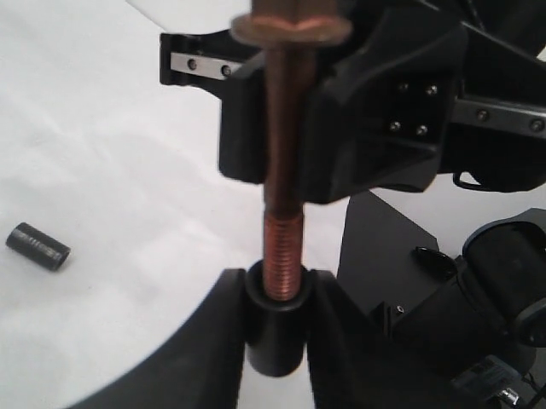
> I'm curious how wide the spare sleeve is. Use cm. Digits only.
1.6
